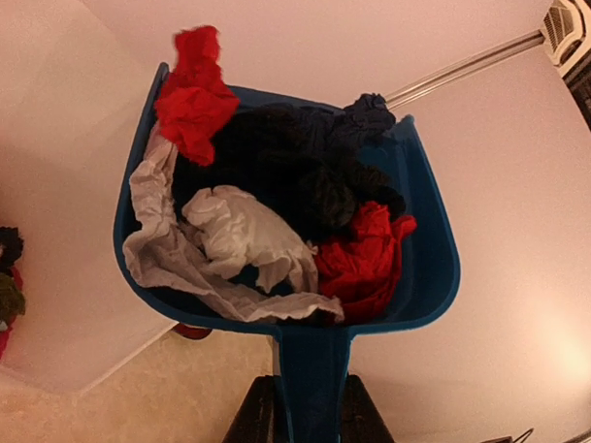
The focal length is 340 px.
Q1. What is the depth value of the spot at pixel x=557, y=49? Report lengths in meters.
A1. 1.71 meters

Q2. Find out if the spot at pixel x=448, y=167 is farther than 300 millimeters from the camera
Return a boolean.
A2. True

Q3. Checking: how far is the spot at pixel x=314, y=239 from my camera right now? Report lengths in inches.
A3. 5 inches

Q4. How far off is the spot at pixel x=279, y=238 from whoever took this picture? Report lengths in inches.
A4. 4 inches

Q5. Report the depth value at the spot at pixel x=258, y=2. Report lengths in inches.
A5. 12 inches

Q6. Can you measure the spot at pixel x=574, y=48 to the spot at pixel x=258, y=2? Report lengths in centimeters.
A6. 247 centimeters

